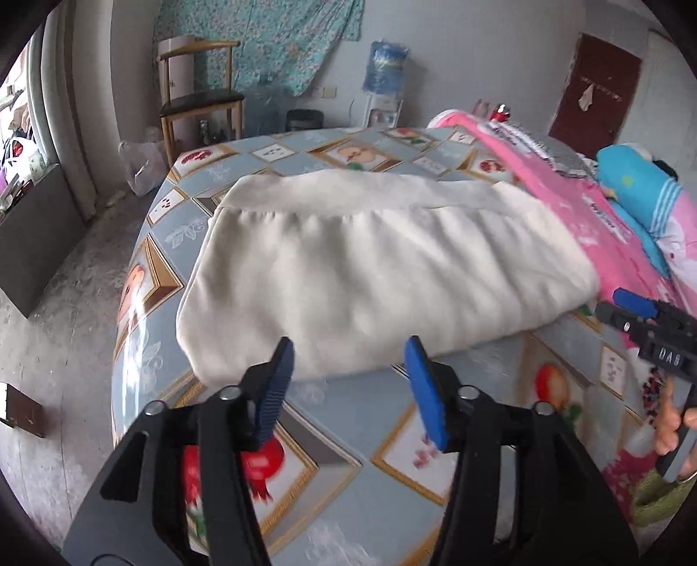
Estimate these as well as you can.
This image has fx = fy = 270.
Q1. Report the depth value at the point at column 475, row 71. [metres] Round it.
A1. ~1.54 m

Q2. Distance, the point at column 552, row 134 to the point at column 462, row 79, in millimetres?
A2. ~1449 mm

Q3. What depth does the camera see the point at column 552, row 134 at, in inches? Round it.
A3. ~81 in

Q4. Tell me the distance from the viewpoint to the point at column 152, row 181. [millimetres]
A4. ~1032 mm

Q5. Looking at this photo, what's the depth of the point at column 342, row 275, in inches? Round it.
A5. ~9 in

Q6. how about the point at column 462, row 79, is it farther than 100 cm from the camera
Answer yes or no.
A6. yes

